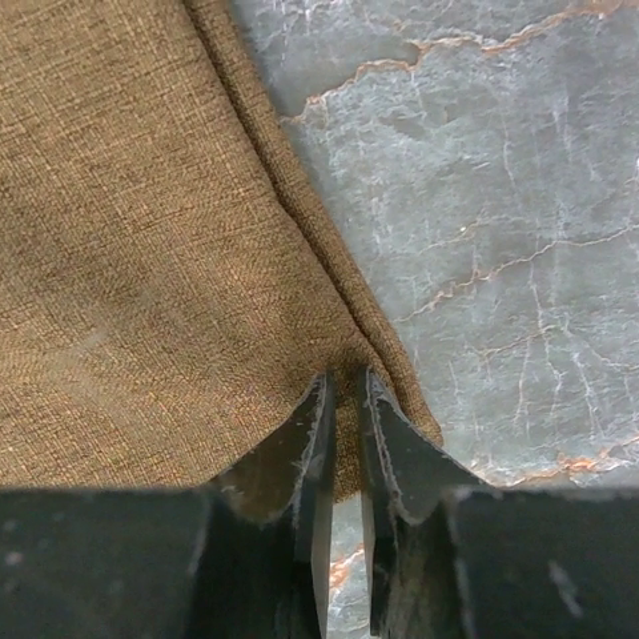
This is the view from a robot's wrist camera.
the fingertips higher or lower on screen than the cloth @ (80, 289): Lower.
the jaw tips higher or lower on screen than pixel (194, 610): Higher.
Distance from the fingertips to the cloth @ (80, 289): 7 centimeters.
